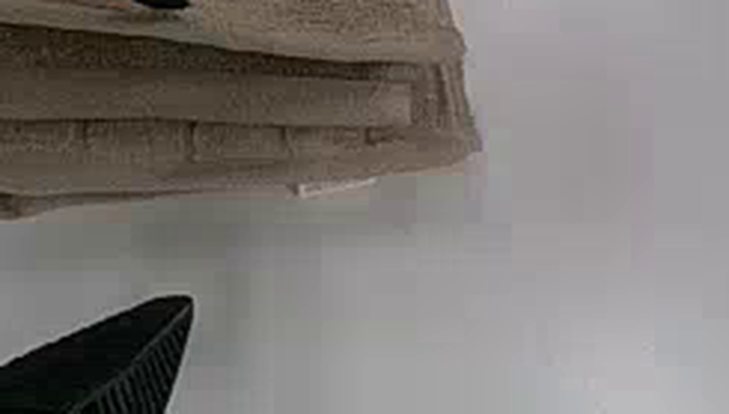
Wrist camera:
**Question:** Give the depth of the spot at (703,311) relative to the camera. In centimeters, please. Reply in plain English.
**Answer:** The depth is 25.2 centimetres.

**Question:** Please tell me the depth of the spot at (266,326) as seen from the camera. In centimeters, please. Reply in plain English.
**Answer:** 21.2 centimetres or so.

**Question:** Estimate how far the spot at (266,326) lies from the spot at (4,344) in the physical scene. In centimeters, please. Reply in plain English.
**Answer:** roughly 7.1 centimetres

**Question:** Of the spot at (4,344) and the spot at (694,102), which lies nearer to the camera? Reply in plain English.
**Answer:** That's the spot at (4,344).

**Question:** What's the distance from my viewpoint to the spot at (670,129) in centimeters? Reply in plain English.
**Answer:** The depth is 26.6 centimetres.

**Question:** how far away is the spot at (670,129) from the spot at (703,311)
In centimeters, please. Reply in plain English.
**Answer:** Just about 7.7 centimetres.

